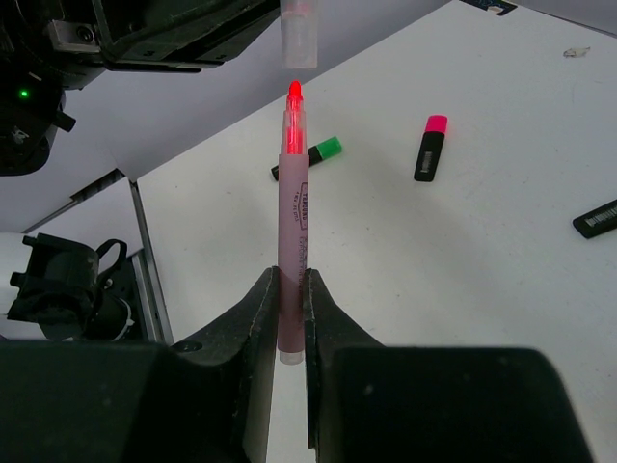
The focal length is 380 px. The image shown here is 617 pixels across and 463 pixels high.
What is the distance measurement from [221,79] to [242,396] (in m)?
0.668

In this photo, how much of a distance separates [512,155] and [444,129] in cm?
8.9

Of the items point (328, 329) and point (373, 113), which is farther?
point (373, 113)

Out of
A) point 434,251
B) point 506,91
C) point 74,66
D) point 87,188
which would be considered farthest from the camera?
point 87,188

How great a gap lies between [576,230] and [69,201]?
2.495 feet

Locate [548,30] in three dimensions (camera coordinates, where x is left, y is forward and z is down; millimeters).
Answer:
(-356, 556, -308)

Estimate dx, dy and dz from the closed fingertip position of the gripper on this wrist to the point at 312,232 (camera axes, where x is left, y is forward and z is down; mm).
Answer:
(-11, 322, -22)

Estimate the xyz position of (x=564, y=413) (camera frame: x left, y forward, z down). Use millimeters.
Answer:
(-21, 31, 15)

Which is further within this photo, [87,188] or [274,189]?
[87,188]

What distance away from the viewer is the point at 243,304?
0.344ft

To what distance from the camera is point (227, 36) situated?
0.156 metres

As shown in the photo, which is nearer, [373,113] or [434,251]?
[434,251]

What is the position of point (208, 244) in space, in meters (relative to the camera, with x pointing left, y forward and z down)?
(0.136, 0.513, 0.010)

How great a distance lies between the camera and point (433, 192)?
0.452 m

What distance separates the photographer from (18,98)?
215mm

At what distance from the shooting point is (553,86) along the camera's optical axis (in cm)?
49.0

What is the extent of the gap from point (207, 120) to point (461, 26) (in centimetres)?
46.4

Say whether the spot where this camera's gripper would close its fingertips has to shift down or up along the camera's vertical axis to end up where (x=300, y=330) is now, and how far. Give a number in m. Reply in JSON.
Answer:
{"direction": "down", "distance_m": 0.019}

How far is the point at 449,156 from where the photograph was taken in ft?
1.561

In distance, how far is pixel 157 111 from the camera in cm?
63.6

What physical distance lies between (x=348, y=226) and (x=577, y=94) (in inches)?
13.22

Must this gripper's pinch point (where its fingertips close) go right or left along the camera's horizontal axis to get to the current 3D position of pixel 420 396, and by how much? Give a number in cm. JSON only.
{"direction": "right", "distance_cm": 1.6}

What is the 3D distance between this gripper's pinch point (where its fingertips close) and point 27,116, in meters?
0.196

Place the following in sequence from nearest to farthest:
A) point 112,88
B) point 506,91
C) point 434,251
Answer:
point 434,251, point 506,91, point 112,88

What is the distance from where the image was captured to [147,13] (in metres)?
0.150

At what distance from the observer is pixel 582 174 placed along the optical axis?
16.01 inches

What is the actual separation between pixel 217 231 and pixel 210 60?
362 mm
